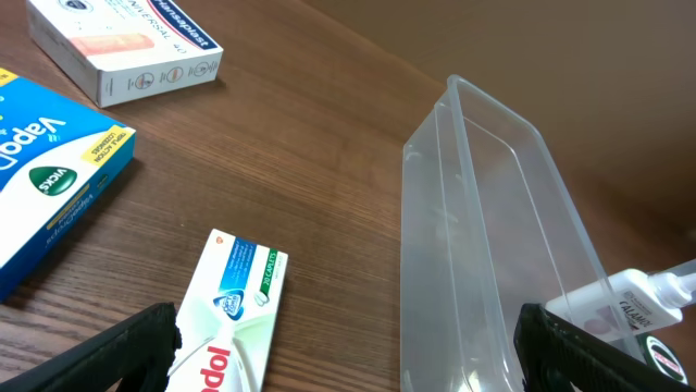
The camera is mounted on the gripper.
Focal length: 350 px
Prompt: is the spot at pixel x=345, y=45 further away than 100 centimeters from cam
[1] No
[2] Yes
Response: [1] No

Prompt: Which lies at the greater depth: the spot at pixel x=206, y=152 or the spot at pixel x=434, y=118?
[1] the spot at pixel x=206, y=152
[2] the spot at pixel x=434, y=118
Response: [2] the spot at pixel x=434, y=118

Prompt: Could you check if the spot at pixel x=463, y=365 is closer to the camera than 40 centimeters?
[1] Yes
[2] No
Response: [1] Yes

Prompt: Give the depth of the spot at pixel x=433, y=280 relative to the camera.
[1] 25 centimeters
[2] 37 centimeters
[3] 17 centimeters
Response: [1] 25 centimeters

